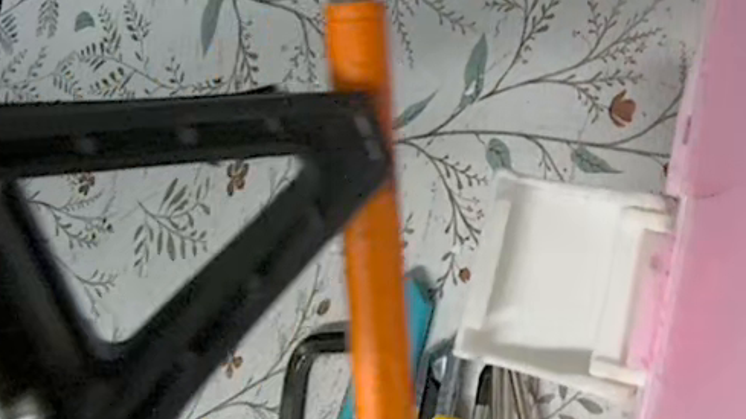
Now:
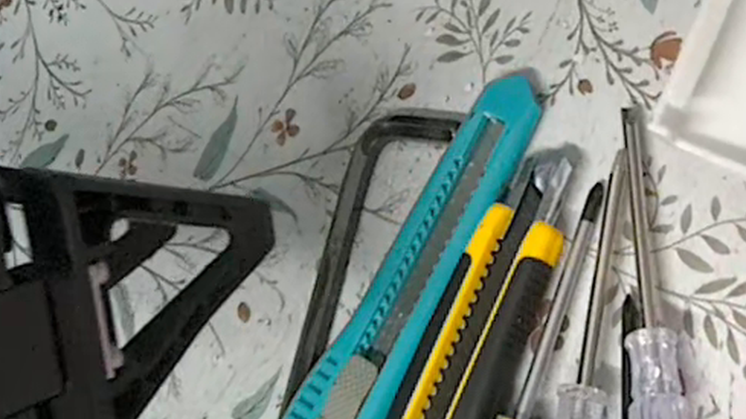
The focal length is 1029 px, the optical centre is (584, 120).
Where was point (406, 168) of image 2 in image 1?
[331, 381]
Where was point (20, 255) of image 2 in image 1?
moved
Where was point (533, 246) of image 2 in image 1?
out of view
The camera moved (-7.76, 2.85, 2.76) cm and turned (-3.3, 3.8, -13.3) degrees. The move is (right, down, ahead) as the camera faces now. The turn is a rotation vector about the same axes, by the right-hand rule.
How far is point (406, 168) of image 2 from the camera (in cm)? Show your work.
Same point in image 1: (331, 381)
Lens distortion: small, but non-square pixels can throw off triangulation
Depth by eye ≈ 37.4 cm
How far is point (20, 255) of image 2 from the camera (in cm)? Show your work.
Same point in image 1: it moved, so can't triangulate
Depth by eye ≈ 25.9 cm
